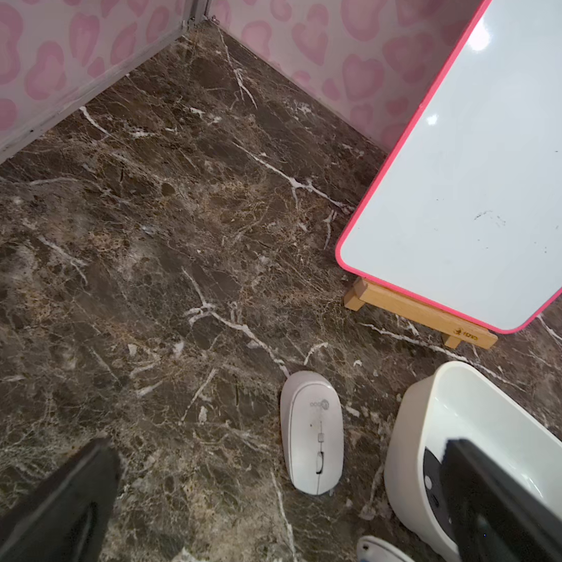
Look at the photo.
Operator: Please report the distance between the fingertips and the white mouse @ <309, 399>.
Robot: 233 mm
Operator: whats the distance gripper tips -> the wooden easel @ <460, 331>
Robot: 372 mm
